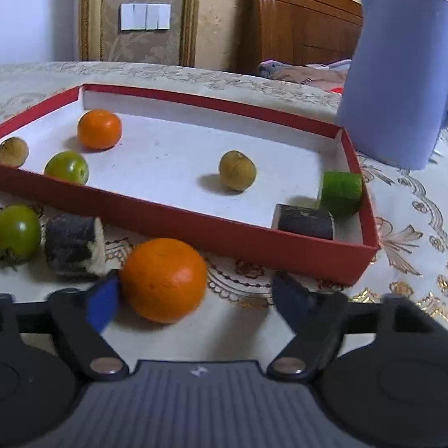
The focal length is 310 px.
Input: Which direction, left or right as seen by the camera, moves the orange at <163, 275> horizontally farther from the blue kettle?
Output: left
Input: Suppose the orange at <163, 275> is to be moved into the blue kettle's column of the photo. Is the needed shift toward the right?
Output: yes
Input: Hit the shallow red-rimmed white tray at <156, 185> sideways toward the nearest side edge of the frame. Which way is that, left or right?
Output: left
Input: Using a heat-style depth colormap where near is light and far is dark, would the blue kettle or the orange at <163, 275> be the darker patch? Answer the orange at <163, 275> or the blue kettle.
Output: the blue kettle
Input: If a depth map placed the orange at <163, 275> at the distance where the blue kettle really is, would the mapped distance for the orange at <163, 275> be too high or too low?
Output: too high
